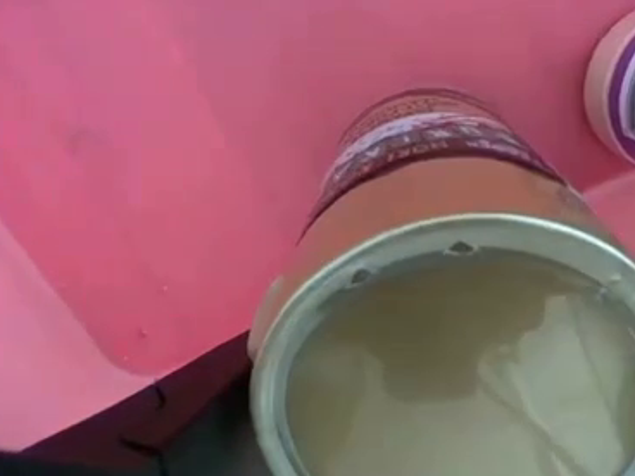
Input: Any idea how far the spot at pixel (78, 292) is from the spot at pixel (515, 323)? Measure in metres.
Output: 0.171 m.
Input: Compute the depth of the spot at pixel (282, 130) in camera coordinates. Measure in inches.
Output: 6.9 in.
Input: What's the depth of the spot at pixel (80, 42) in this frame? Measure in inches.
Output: 6.7 in.
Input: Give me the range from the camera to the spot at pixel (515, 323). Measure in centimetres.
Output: 6.8 cm.
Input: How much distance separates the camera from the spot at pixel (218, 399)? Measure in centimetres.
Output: 7.4 cm.
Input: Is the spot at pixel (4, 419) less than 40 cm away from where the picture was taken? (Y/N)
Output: Y.
